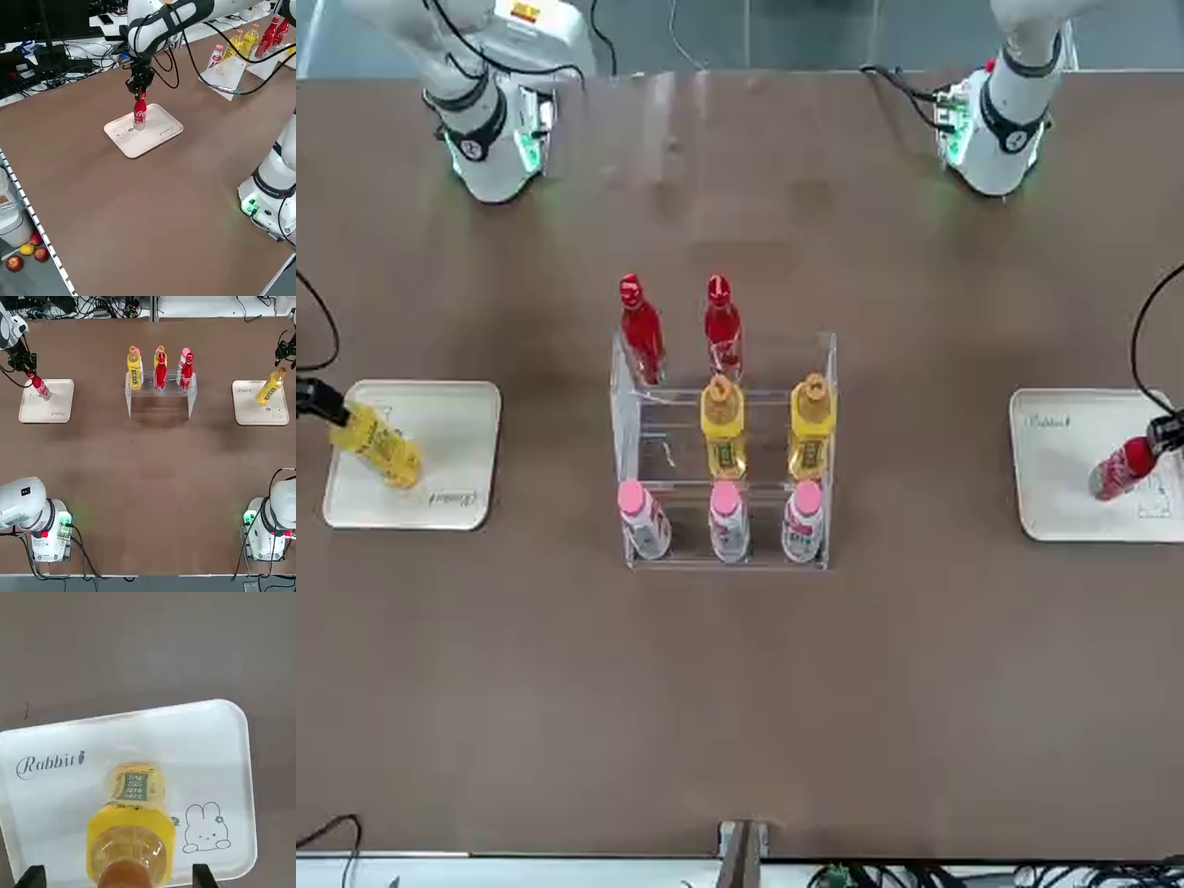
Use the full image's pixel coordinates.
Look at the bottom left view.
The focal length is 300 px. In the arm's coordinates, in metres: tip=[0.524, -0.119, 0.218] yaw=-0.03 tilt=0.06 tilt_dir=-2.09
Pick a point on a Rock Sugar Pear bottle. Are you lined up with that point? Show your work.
Rock Sugar Pear bottle: pixel (127, 843)
Going straight down, the gripper lands at: (121, 867)
Offset right in the image ≈ 0.001 m
Offset up in the image ≈ 0.003 m
Image right, in the arm's axes = (cos(yaw), sin(yaw)) = (cos(-0.03), sin(-0.03)) = (1.000, -0.030)
Image up, in the arm's axes = (-sin(yaw), cos(yaw)) = (0.030, 1.000)
Move = offset right × image right + offset up × image up = 0.001 × (1.000, -0.030) + 0.003 × (0.030, 1.000) = (0.001, 0.003) m
New position = tip + move = (0.524, -0.119) + (0.001, 0.003) = (0.525, -0.116) m
Distance to move = √(0.001² + 0.003²) = 0.003 m
Lined up (within 0.02 m)? 0.003 < 0.02, so yes
